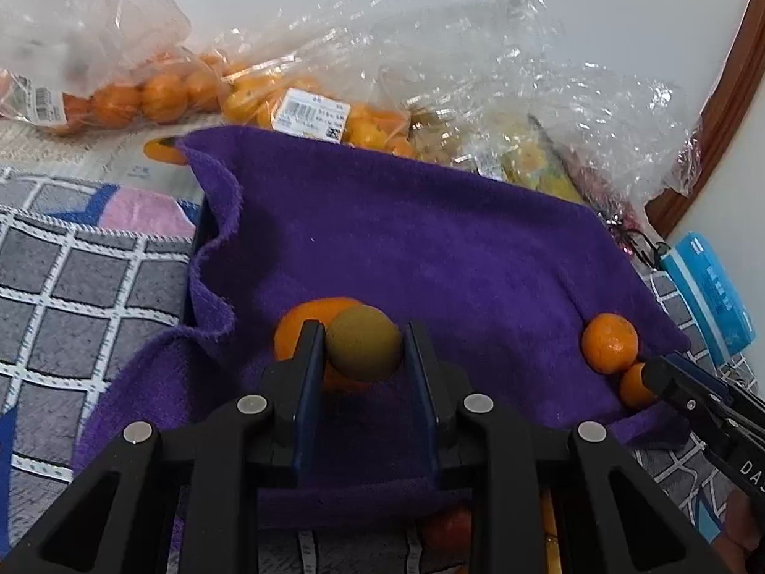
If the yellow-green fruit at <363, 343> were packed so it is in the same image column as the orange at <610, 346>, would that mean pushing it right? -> Yes.
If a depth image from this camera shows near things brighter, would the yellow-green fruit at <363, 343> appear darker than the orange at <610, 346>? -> No.
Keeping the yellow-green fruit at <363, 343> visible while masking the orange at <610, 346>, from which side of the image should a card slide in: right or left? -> Right.
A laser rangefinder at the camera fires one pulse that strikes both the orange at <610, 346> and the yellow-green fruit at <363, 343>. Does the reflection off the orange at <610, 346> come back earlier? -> No.
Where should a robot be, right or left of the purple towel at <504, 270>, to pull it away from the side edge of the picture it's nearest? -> Left.
